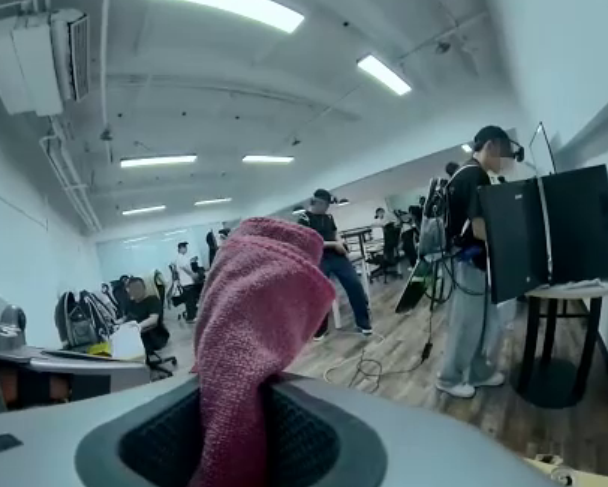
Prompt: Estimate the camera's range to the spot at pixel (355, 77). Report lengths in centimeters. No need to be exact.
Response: 327 cm

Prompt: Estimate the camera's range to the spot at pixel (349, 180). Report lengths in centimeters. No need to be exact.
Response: 507 cm

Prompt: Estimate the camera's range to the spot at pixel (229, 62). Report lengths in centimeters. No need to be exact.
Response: 231 cm

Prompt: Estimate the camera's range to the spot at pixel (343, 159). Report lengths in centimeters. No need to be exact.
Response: 508 cm

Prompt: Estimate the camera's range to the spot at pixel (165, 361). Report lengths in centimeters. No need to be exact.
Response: 203 cm

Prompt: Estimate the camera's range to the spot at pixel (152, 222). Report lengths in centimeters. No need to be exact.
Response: 451 cm

